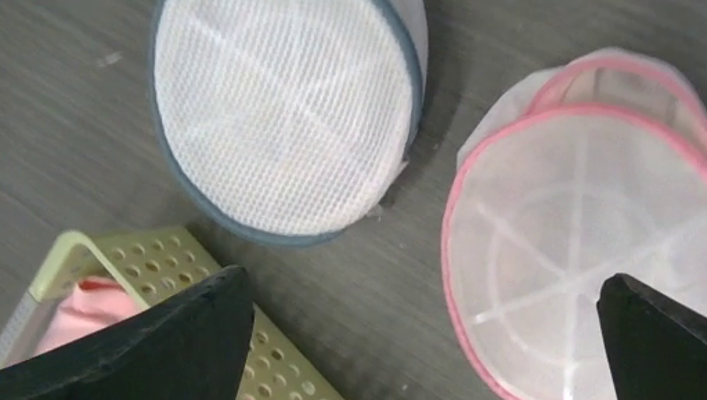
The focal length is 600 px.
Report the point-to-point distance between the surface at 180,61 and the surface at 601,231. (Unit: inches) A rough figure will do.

10

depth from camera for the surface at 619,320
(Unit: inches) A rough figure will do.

5

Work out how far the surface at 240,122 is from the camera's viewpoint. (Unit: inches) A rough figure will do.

14

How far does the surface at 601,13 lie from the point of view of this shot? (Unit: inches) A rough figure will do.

12

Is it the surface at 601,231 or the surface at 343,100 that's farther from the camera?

surface at 343,100

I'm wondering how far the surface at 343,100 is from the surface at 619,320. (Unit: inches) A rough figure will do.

9

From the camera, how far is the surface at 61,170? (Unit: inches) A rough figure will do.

20

